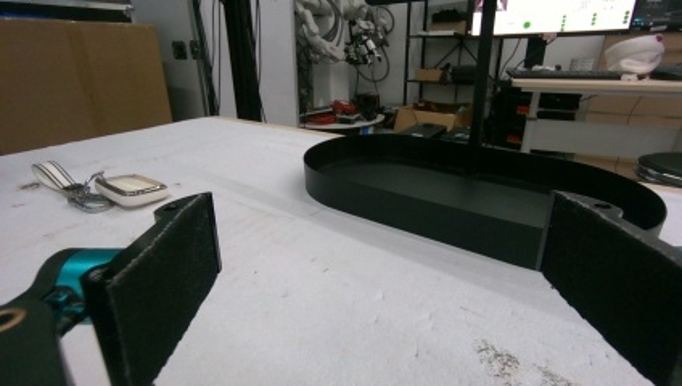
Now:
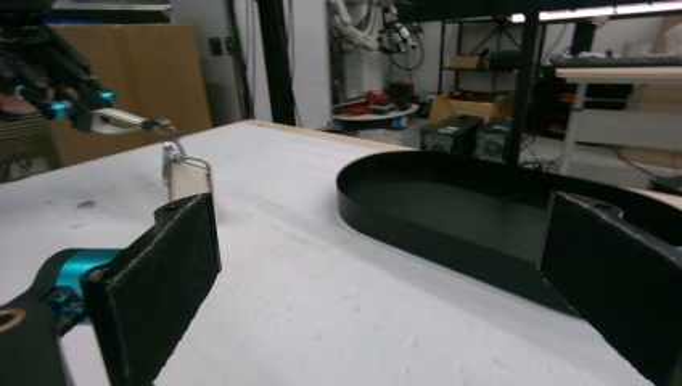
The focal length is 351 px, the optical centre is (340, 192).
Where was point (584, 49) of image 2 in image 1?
[537, 62]
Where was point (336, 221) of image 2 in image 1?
[304, 197]
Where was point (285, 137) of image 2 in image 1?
[251, 129]
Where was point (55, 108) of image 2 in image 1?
moved
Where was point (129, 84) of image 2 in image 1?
[84, 84]
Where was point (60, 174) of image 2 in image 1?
[3, 161]
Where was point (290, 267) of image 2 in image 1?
[255, 237]
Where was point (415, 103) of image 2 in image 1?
[381, 114]
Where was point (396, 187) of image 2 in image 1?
[363, 169]
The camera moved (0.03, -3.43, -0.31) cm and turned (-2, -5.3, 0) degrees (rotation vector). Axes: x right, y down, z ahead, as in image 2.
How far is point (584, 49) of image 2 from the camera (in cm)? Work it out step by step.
In image 1: (537, 62)
Lens distortion: small
With the camera's turn undone = (537, 62) rotated by (2, 5.3, 0) degrees = (585, 40)
Disparity in y = 40 - 49 = -9 px, too small to triangulate
Depth ~ 144.1 cm
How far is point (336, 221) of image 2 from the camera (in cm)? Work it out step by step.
In image 1: (304, 197)
Lens distortion: small
With the camera's turn undone = (304, 197) rotated by (2, 5.3, 0) degrees = (337, 185)
Disparity in y = 185 - 221 = -36 px
Pixels from centre = 185 - 192 = -7 px
Depth = (focal length * move down - pixels from centre * move ahead) / disparity = (351 * (-3.43) - (-7) * (-0.31)) / (-36) = (-1203.93 - 2.17) / (-36) = -1206.1 / (-36) = 33.5 cm
